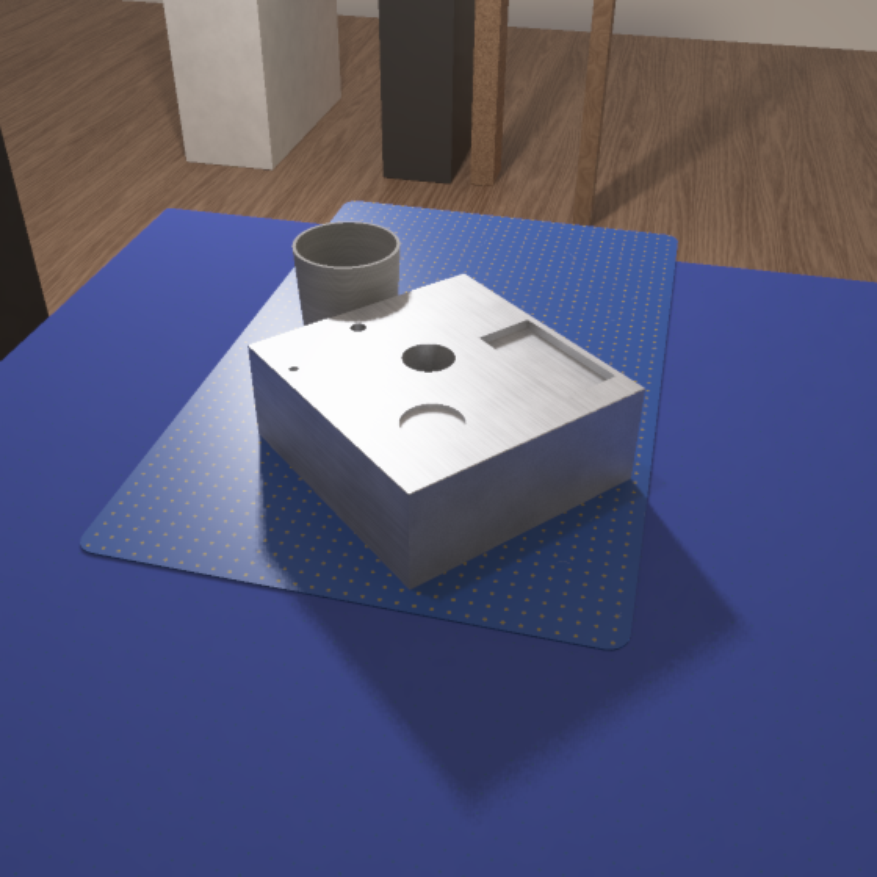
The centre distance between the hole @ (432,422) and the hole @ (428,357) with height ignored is 69 mm.
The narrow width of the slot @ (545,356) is 41 mm.
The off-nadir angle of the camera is 53 deg.
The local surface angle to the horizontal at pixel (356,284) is 88 deg.
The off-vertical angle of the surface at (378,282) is 3 deg.
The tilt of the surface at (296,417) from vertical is 0 deg.
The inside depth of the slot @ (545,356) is 6 mm.
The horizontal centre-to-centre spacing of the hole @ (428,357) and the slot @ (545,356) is 72 mm.
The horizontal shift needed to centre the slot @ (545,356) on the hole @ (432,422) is 99 mm.
